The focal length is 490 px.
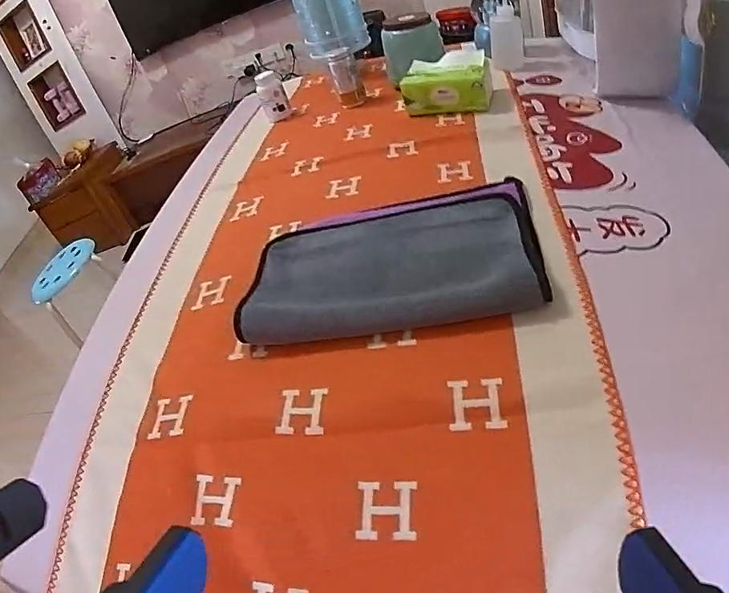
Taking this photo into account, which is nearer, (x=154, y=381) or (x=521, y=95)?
(x=154, y=381)

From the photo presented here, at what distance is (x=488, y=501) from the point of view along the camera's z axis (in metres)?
0.308

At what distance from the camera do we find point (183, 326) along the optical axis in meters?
0.549

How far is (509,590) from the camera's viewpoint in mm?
259

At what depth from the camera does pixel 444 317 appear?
0.426m

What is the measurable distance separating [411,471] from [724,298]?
331 mm

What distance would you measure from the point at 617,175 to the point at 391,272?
1.022ft

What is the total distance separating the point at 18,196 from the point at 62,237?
49.09 inches

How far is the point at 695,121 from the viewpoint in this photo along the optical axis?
63.6cm

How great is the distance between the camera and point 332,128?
824mm

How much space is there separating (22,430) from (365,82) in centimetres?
201.5

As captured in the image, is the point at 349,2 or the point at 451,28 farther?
the point at 451,28

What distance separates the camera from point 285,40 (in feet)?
7.277

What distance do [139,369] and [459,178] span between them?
44.7cm

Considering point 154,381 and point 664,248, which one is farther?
point 154,381

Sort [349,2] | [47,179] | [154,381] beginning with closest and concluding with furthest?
1. [154,381]
2. [349,2]
3. [47,179]

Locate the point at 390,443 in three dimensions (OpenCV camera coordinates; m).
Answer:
(0.019, 0.112, 0.363)

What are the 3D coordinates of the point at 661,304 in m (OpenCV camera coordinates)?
(0.264, -0.002, 0.384)

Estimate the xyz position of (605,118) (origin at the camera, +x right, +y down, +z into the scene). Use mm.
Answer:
(350, -284, 644)

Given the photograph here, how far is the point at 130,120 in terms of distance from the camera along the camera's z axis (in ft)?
8.318

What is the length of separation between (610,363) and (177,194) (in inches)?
29.87

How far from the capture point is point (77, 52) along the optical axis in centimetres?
218.4

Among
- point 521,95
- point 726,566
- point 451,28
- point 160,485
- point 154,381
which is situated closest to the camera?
point 726,566
